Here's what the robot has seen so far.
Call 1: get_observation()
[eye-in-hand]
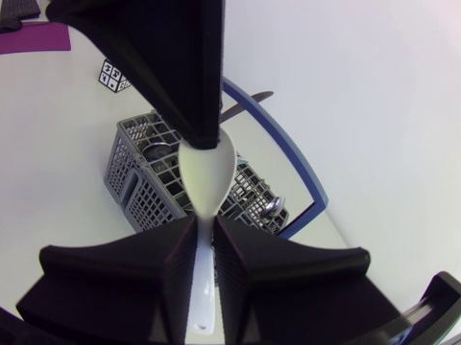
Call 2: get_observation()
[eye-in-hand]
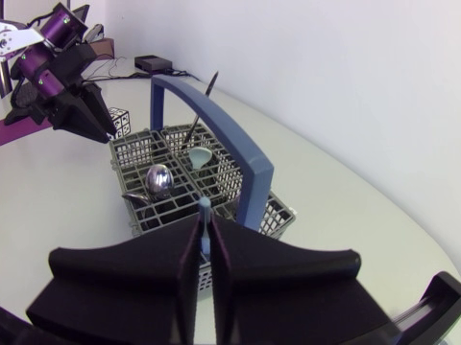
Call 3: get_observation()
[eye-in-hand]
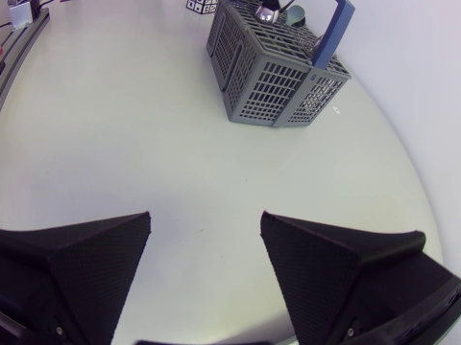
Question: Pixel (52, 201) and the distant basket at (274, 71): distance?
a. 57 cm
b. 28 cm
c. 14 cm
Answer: b

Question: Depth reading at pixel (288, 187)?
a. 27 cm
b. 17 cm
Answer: a

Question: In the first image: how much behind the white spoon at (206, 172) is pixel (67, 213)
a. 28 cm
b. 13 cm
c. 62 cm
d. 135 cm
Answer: b

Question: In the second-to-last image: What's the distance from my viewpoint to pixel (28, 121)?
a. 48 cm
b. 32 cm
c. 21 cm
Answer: a

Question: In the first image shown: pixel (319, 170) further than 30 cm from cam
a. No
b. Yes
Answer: b

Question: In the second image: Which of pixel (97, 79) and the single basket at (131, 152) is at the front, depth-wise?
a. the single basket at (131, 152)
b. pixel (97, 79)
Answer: a

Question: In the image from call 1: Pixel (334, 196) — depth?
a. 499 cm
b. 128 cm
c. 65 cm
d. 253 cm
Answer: c

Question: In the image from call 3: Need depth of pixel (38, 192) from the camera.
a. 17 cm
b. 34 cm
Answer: a

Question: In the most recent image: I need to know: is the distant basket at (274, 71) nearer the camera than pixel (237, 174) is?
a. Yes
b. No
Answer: a

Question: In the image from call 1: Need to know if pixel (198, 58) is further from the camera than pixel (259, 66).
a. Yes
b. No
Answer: b

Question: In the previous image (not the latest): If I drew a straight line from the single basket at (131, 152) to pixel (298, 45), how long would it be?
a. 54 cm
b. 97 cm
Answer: a

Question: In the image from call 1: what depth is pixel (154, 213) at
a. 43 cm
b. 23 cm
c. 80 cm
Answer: b

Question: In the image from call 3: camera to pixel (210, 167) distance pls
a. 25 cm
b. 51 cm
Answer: a

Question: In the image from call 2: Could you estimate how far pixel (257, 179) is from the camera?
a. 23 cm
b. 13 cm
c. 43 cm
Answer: b

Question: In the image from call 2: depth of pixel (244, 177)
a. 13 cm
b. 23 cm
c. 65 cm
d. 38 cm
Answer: a

